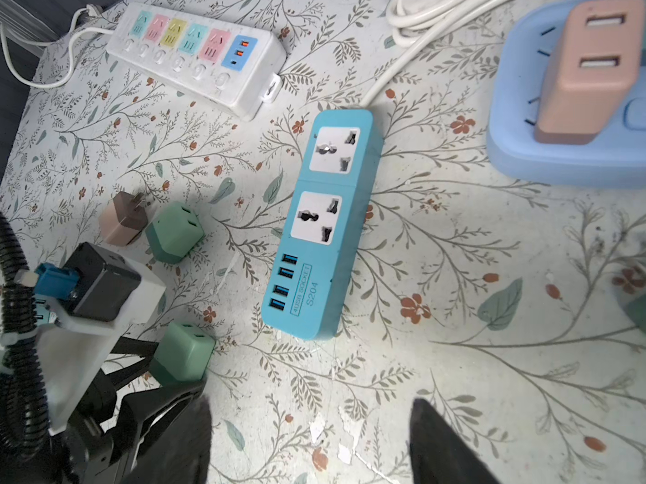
Which way, right or left, would I slide the gripper in a photo edit to move it away from the pale-blue socket block at (598,159)?
left

Suppose a lens blur is added that grows stronger with distance from the camera. Which of the pink USB charger at (589,68) or the brown-pink plug at (122,221) would be less blurred?
the pink USB charger

If the image were flipped so that left becomes right, which side of the pale-blue socket block at (598,159) would the brown-pink plug at (122,221) be on, left or right?
right

Viewing this photo the right way up, on which side of the brown-pink plug at (122,221) does the blue power strip at (315,230) appear: left or right?
right

With focus locked on the blue power strip at (315,230), does the brown-pink plug at (122,221) sit behind the focus or in front of the focus?
behind the focus

Going to the pink USB charger at (589,68) and then back again, does the gripper move rightward first, in the camera's view?
yes

